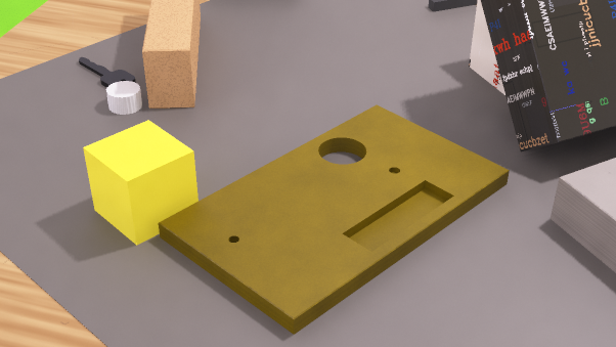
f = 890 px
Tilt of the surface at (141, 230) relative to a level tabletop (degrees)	90
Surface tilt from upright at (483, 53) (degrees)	0
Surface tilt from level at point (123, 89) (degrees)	0
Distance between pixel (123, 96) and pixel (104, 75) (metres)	0.05
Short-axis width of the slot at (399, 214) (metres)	0.02
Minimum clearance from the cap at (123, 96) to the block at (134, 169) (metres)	0.08
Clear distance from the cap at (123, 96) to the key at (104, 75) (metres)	0.01
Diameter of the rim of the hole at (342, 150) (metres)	0.03
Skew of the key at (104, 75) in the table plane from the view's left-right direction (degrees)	44
